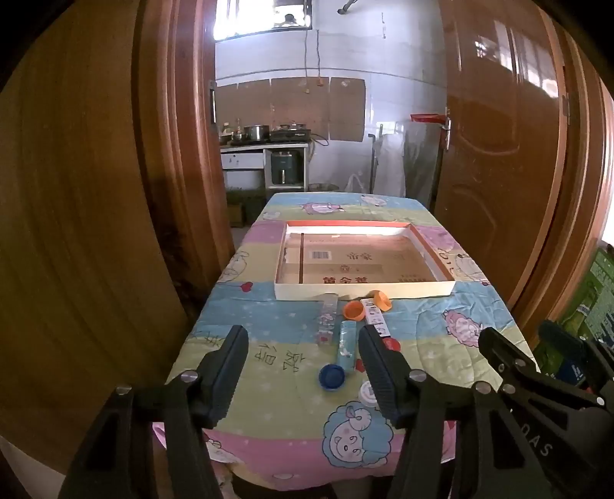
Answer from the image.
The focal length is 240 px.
- Before I do anything, I need to know how wide the blue cap at [332, 376] is. Tell me briefly.
- Roughly 1.2 inches.
- How far into the scene is the kitchen counter at [265, 146], counting from the camera? Tell me briefly.
- The kitchen counter at [265, 146] sits about 64.1 inches away.
- Depth comparison between the blue cap at [332, 376] and the shallow cardboard tray at [365, 291]: which is farther? Tell me briefly.
- Farther: the shallow cardboard tray
